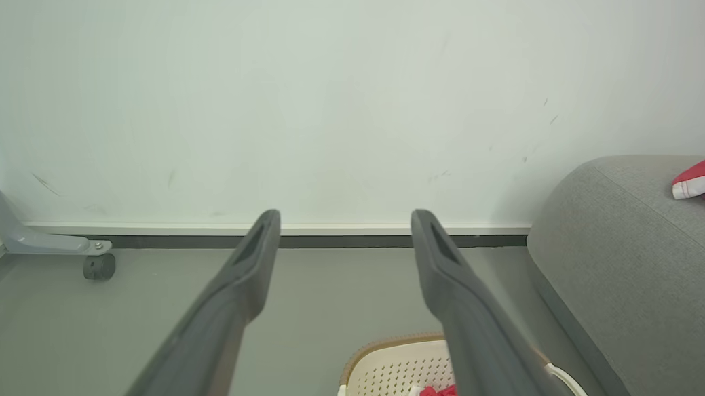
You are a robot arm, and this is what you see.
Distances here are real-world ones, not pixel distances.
point (604, 221) ↔ point (414, 26) distance = 17.8 inches
point (414, 26) depth estimate = 22.5 inches
camera depth of point (348, 13) = 21.7 inches
point (342, 323) z distance from camera = 25.1 inches
depth at point (512, 28) = 23.2 inches
